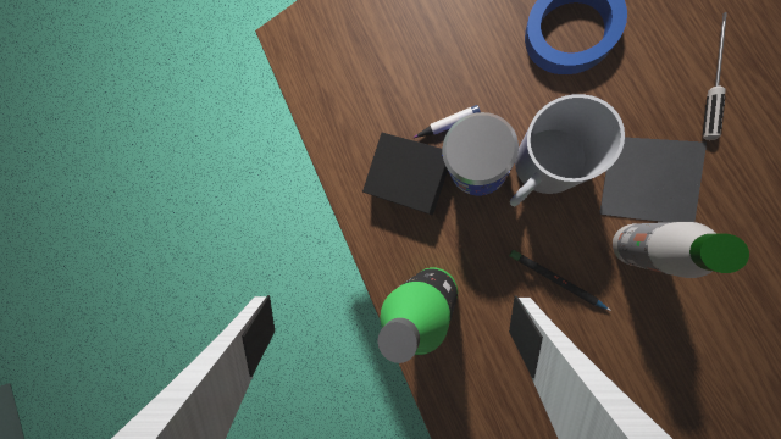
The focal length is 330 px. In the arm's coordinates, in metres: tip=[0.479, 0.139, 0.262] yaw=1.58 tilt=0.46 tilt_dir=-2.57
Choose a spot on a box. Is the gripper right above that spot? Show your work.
Box: at (406, 173)
Where the gripper would land: (455, 251)
Offset right in the picture ≈ -0.058 m
Offset up in the picture ≈ 0.102 m
Picture right, in the arm's axes = (cos(yaw), sin(yaw)) = (cos(1.58), sin(1.58)) = (-0.009, 1.000)
Picture up, in the arm's axes = (-sin(yaw), cos(yaw)) = (-1.000, -0.009)
Move = offset right · picture right + offset up · picture up = -0.058 · (-0.009, 1.000) + 0.102 · (-1.000, -0.009) = (-0.101, -0.059) m
Goal = tip + move = (0.479, 0.139) + (-0.101, -0.059) = (0.378, 0.080) m
Length of the move = √((-0.101)² + (-0.059)²) = 0.117 m
Lined up (within 0.02 m)? 0.117 ≥ 0.02, so no
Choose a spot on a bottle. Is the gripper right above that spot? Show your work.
Bottle: at (419, 311)
Where the gripper would land: (455, 251)
Offset right in the picture ≈ -0.018 m
Offset up in the picture ≈ -0.039 m
Picture right, in the arm's axes = (cos(yaw), sin(yaw)) = (cos(1.58), sin(1.58)) = (-0.009, 1.000)
Picture up, in the arm's axes = (-sin(yaw), cos(yaw)) = (-1.000, -0.009)
Move = offset right · picture right + offset up · picture up = -0.018 · (-0.009, 1.000) + (-0.039) · (-1.000, -0.009) = (0.039, -0.018) m
Goal = tip + move = (0.479, 0.139) + (0.039, -0.018) = (0.518, 0.121) m
Length of the move = √(0.039² + (-0.018)²) = 0.043 m
Lined up (within 0.02 m)? 0.043 ≥ 0.02, so no
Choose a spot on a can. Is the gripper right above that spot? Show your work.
Can: at (480, 153)
Where the gripper would land: (455, 251)
Offset right in the picture ≈ 0.032 m
Offset up in the picture ≈ 0.106 m
Picture right, in the arm's axes = (cos(yaw), sin(yaw)) = (cos(1.58), sin(1.58)) = (-0.009, 1.000)
Picture up, in the arm's axes = (-sin(yaw), cos(yaw)) = (-1.000, -0.009)
Move = offset right · picture right + offset up · picture up = 0.032 · (-0.009, 1.000) + 0.106 · (-1.000, -0.009) = (-0.106, 0.031) m
Goal = tip + move = (0.479, 0.139) + (-0.106, 0.031) = (0.373, 0.170) m
Length of the move = √((-0.106)² + 0.031²) = 0.110 m
Lined up (within 0.02 m)? 0.110 ≥ 0.02, so no
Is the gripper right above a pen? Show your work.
Pen: at (558, 279)
Where the gripper would land: (455, 251)
Offset right in the picture ≈ 0.123 m
Offset up in the picture ≈ -0.031 m
Picture right, in the arm's axes = (cos(yaw), sin(yaw)) = (cos(1.58), sin(1.58)) = (-0.009, 1.000)
Picture up, in the arm's axes = (-sin(yaw), cos(yaw)) = (-1.000, -0.009)
Move = offset right · picture right + offset up · picture up = 0.123 · (-0.009, 1.000) + (-0.031) · (-1.000, -0.009) = (0.030, 0.123) m
Goal = tip + move = (0.479, 0.139) + (0.030, 0.123) = (0.509, 0.262) m
Length of the move = √(0.030² + 0.123²) = 0.127 m
Lined up (within 0.02 m)? 0.127 ≥ 0.02, so no
